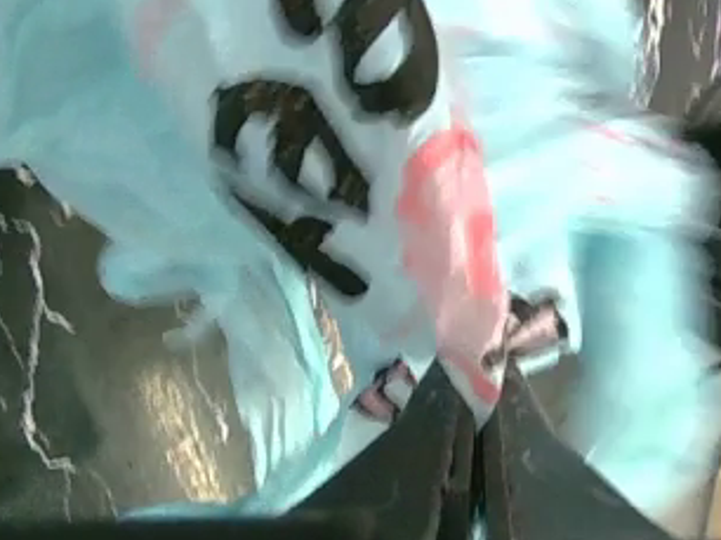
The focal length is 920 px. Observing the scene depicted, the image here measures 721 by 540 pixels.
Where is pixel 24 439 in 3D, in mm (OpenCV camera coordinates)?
(-85, 44, 252)

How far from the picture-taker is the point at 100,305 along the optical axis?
261mm

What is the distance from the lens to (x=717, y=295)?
0.698ft

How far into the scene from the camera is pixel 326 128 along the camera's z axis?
137mm

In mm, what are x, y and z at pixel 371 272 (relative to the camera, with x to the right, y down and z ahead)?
(2, 0, 140)

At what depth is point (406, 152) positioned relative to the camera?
132 mm

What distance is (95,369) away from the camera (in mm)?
264

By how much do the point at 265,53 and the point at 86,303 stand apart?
0.139m

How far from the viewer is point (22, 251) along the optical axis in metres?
0.239

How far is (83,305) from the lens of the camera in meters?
0.257

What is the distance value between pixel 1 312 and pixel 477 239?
147 millimetres

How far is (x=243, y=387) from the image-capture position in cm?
31.4

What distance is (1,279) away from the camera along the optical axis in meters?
0.236

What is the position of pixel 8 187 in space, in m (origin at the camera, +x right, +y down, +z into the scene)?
(-0.083, -0.020, 0.232)

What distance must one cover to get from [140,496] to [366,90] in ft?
0.637
